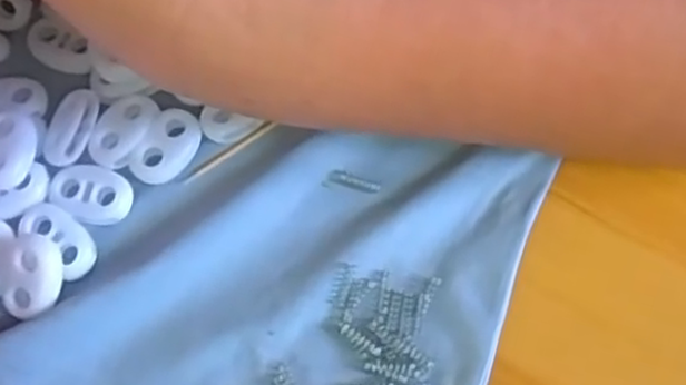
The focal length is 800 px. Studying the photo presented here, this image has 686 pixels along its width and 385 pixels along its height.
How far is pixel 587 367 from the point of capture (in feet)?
0.681

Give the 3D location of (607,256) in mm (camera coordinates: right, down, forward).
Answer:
(71, 17, 217)

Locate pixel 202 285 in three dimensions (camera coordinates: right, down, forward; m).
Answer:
(-0.036, 0.024, 0.207)

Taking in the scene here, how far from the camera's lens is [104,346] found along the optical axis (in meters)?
0.202

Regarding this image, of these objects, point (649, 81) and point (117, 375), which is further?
point (117, 375)

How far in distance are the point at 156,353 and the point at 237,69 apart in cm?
8.1

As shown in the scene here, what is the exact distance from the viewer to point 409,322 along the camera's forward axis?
0.207m

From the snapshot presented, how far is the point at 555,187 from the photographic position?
221 millimetres

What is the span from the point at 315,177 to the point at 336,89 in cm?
5.5

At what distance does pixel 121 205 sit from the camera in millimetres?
212

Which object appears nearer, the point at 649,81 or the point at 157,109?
the point at 649,81

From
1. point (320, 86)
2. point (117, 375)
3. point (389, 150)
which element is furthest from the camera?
point (389, 150)

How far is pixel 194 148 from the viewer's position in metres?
0.217

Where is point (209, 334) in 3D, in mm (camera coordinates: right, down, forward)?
(-34, 36, 204)

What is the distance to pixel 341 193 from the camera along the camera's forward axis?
219mm

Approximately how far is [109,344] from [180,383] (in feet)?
0.068

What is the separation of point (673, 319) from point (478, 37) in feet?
0.337

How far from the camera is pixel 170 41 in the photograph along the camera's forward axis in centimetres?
16.0

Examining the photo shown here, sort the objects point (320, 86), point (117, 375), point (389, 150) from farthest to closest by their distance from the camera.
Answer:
point (389, 150) > point (117, 375) > point (320, 86)

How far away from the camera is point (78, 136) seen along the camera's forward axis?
21.2 cm

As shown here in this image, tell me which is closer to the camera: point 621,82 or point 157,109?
point 621,82

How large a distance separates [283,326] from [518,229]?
0.067 m

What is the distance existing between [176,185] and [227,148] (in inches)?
0.67
